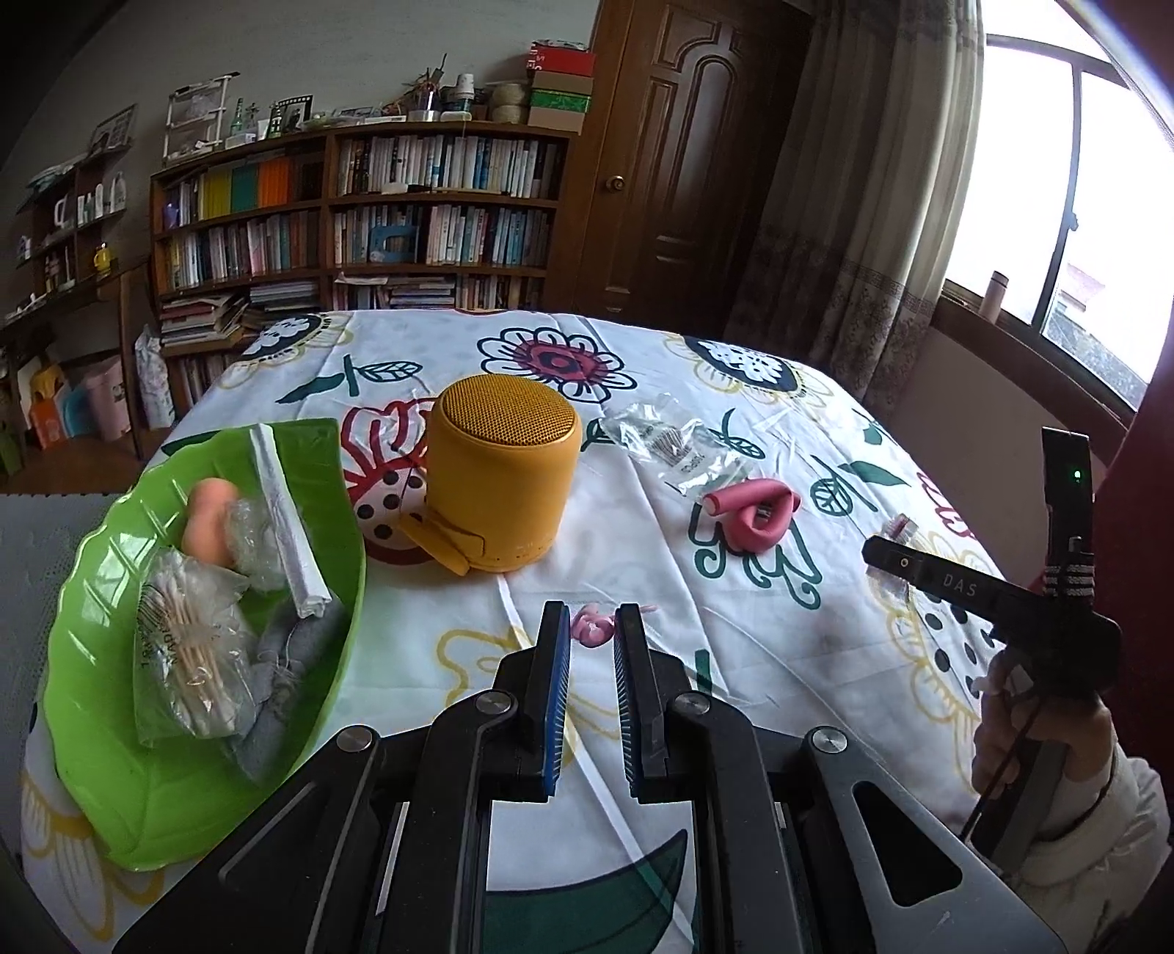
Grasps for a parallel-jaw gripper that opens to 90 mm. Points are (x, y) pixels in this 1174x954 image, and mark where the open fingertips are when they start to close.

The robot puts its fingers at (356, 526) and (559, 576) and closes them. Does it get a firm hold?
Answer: No

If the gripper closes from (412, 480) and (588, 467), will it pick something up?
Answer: Yes

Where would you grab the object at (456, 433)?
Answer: [[414, 458], [583, 457]]

